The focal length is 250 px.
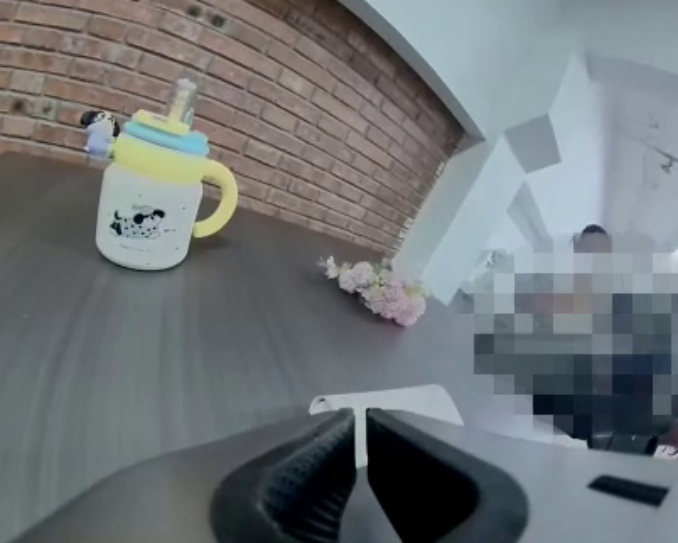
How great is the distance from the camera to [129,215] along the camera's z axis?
0.725 ft

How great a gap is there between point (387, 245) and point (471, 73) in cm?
81.7

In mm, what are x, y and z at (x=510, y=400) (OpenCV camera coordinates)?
(310, 233, 371)

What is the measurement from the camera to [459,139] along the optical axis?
1.067 metres

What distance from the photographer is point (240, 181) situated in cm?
75.2

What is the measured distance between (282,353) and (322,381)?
5.2cm

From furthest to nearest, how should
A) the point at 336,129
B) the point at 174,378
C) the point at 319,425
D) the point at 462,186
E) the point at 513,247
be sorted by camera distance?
the point at 513,247, the point at 462,186, the point at 336,129, the point at 174,378, the point at 319,425

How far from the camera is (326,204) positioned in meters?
0.942

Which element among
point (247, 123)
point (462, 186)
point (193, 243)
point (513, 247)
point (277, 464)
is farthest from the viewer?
point (513, 247)

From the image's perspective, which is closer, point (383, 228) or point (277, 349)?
point (277, 349)

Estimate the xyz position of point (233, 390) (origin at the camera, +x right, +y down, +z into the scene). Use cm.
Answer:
(-8.7, 9.6, 18.8)

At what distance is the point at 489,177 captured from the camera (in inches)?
40.16

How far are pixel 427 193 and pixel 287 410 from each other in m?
1.174

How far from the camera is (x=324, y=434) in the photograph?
0.080 meters

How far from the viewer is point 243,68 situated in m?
0.587

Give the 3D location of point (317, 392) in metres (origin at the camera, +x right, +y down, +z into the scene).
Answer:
(-0.021, 0.116, 0.229)

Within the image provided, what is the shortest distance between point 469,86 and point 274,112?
2.408ft

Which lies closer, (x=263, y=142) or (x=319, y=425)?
(x=319, y=425)

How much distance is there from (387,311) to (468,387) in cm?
18.7

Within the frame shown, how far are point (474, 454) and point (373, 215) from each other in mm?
1062

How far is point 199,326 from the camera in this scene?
234 mm

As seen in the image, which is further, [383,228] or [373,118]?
[383,228]

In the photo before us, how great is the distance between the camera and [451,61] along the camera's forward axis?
70.9cm
